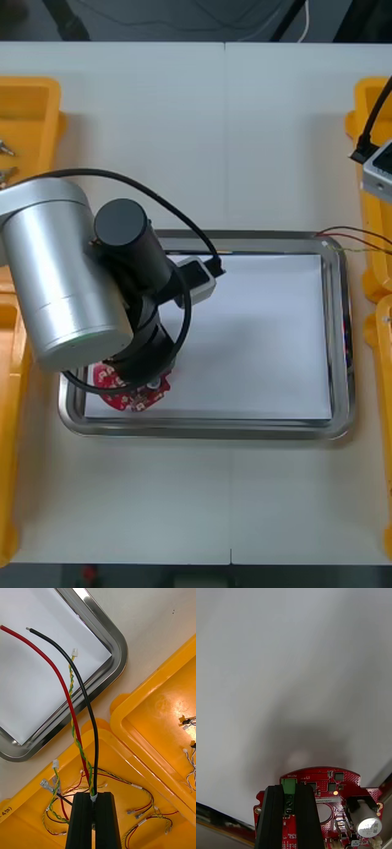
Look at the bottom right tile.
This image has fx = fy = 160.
Find which of pixel 325,759 and pixel 251,664 lies farther from the camera. pixel 325,759
How far into the scene is the round red circuit board at pixel 318,778, counting from the camera, in millimetres? 116 mm
At what distance from the camera does pixel 275,742 appear, in millimetres? 127 mm
Range to pixel 267,675, in millimetres? 113 mm
Would you say pixel 332,671 lies more than 70 mm from where the camera is? Answer yes or no. yes
Would you say pixel 253,630 sits under 59 mm away from the camera? Answer yes or no. no
